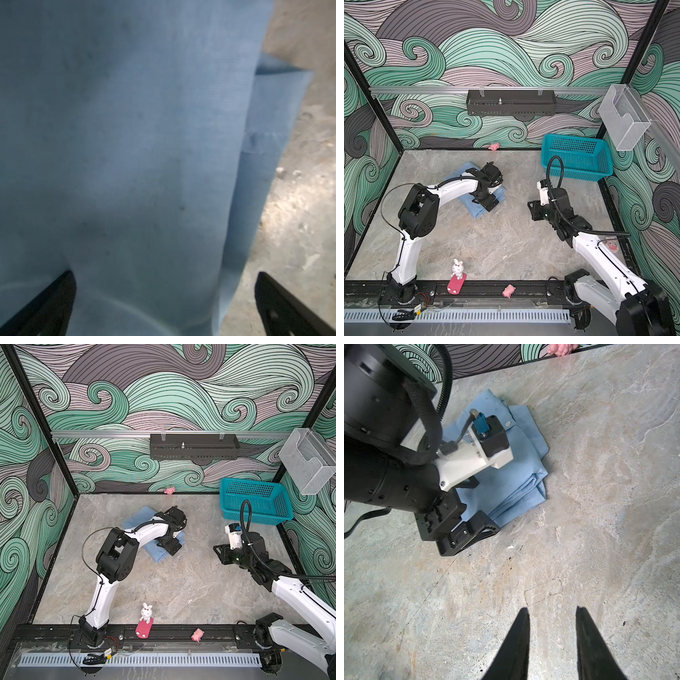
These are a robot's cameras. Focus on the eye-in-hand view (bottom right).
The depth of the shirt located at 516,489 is 30 centimetres.
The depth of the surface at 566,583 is 24 centimetres.
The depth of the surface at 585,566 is 23 centimetres.
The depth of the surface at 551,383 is 40 centimetres.
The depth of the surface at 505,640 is 8 centimetres.
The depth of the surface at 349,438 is 18 centimetres.
